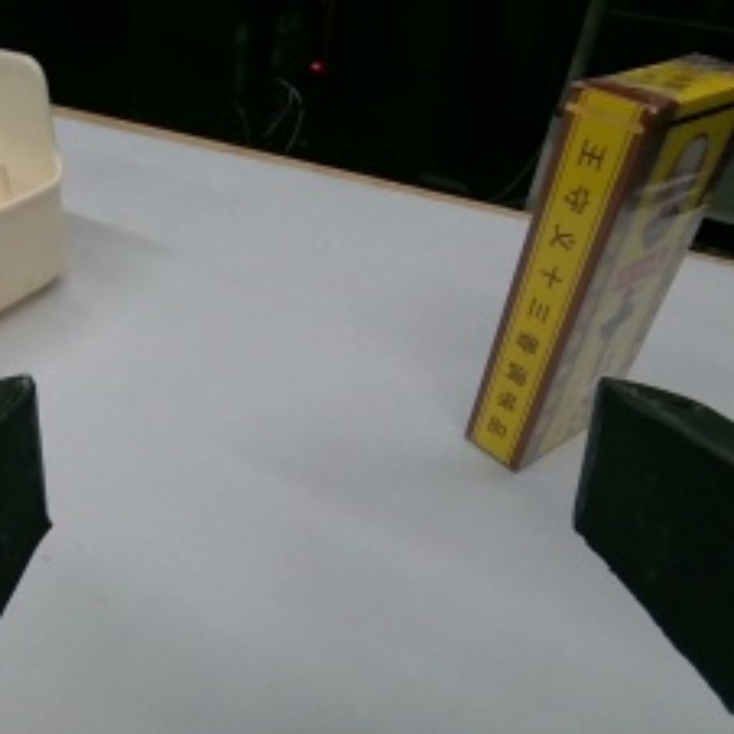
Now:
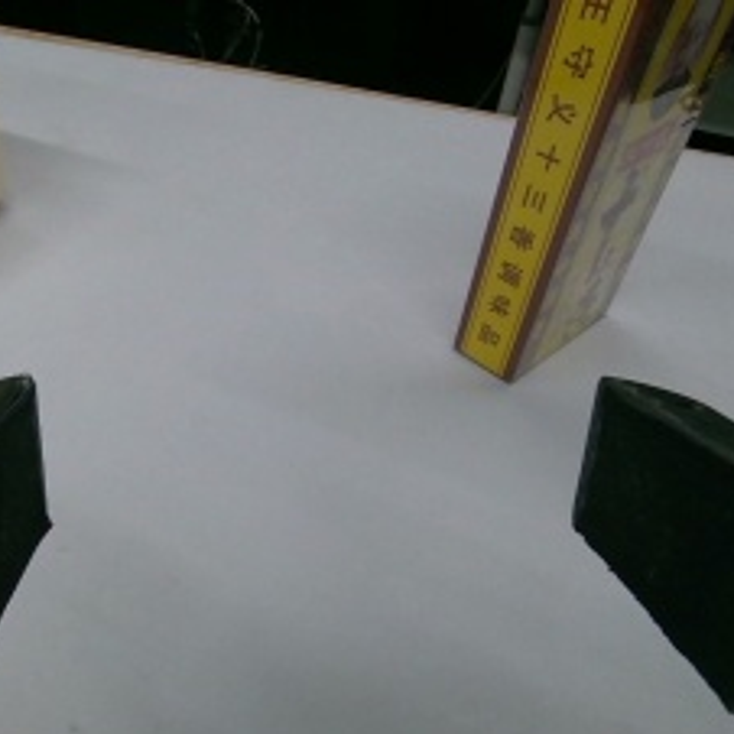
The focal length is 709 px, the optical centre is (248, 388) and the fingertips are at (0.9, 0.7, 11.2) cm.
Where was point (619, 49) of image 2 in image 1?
[611, 192]
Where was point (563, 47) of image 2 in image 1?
[563, 186]
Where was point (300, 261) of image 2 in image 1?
[326, 347]
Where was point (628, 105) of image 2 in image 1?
[621, 236]
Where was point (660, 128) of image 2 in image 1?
[654, 254]
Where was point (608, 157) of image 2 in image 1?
[604, 279]
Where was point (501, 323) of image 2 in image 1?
[508, 416]
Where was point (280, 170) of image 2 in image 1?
[314, 260]
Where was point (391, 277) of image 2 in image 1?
[410, 367]
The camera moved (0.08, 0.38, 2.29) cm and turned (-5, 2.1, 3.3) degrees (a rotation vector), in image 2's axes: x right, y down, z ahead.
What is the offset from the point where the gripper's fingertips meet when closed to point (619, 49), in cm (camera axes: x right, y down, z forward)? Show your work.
Same point in image 1: (611, 192)
Lens distortion: small
Without the rotation = (611, 192) rotated by (5, -2.1, -3.3) degrees = (575, 107)
Disparity in y = 107 − 49 = 58 px
Pixels from centre = 107 − 388 = -281 px
Depth = (focal length × move down − pixels from centre × move ahead) / disparity = (709 × 0.38 − (-281) × 2.29) / 58 = (269.42 − (-643.49)) / 58 = 912.91 / 58 = 15.7 cm
Right of the camera = (x − centre x) × depth / focal length = (619 − 248) × 15.7 / 709 = 8.2 cm
Down from the camera = (y − centre y) × depth / focal length = (49 − 388) × 15.7 / 709 = -7.5 cm
From the fingertips = (right, down, depth) − fingertips = (8.2, -7.5, 15.7) − (0.9, 0.7, 11.2) = (7.3, -8.2, 4.5) cm
If I closed now, would that point be between the fingertips? no
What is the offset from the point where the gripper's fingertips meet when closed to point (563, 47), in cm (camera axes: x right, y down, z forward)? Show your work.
Same point in image 1: (563, 186)
Lens distortion: small
Without the rotation = (563, 186) rotated by (5, -2.1, -3.3) degrees = (527, 103)
Disparity in y = 103 − 47 = 56 px
Pixels from centre = 103 − 388 = -285 px
Depth = (focal length × move down − pixels from centre × move ahead) / disparity = (709 × 0.38 − (-285) × 2.29) / 56 = (269.42 − (-652.65)) / 56 = 922.07 / 56 = 16.5 cm
Right of the camera = (x − centre x) × depth / focal length = (563 − 248) × 16.5 / 709 = 7.3 cm
Down from the camera = (y − centre y) × depth / focal length = (47 − 388) × 16.5 / 709 = -7.9 cm
From the fingertips = (right, down, depth) − fingertips = (7.3, -7.9, 16.5) − (0.9, 0.7, 11.2) = (6.4, -8.6, 5.3) cm
If I closed now, would that point be between the fingertips? no
